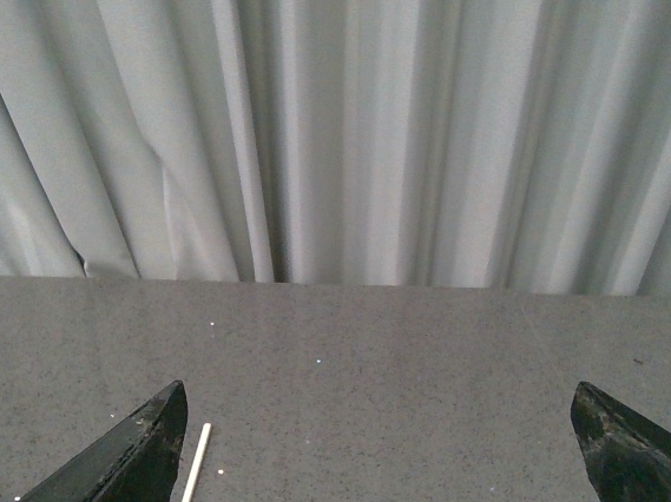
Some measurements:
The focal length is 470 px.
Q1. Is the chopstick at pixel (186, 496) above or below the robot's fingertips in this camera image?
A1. below

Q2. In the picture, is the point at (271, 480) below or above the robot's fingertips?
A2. below

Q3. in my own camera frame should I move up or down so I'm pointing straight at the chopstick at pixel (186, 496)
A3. down

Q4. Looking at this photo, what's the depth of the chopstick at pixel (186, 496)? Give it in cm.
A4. 39.0 centimetres

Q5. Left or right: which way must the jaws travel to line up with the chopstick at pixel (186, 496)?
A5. left

